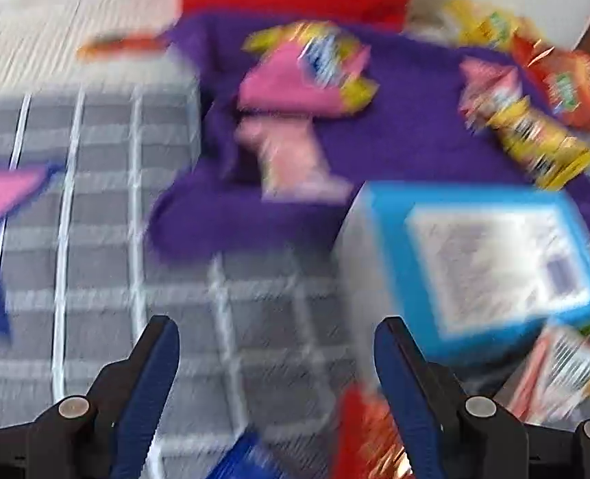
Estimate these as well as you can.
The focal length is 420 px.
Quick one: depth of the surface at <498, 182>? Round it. 12in
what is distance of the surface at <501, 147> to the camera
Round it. 13in
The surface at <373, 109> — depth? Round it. 13in
